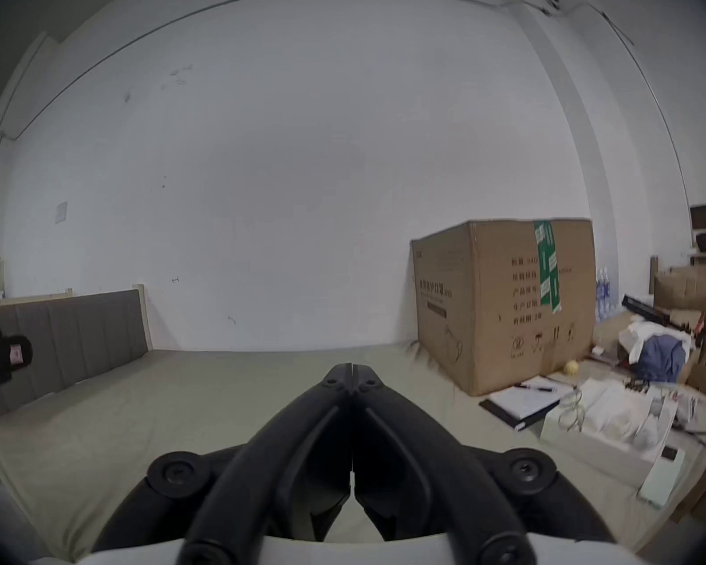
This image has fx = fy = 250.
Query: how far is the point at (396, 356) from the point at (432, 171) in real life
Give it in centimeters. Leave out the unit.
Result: 92.9
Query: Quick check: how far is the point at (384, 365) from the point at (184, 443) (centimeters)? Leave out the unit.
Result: 72.5
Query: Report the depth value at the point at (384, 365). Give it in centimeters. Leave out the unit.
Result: 93.8
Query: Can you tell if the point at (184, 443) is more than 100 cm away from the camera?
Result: No.
